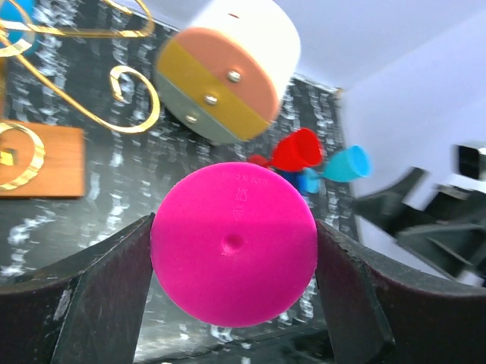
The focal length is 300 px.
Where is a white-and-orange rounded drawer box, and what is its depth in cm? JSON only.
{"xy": [225, 70], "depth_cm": 48.6}
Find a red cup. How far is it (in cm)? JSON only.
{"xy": [306, 157], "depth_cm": 65.3}
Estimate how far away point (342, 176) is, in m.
0.726
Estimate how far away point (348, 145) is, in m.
0.998
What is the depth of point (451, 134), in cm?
77.6
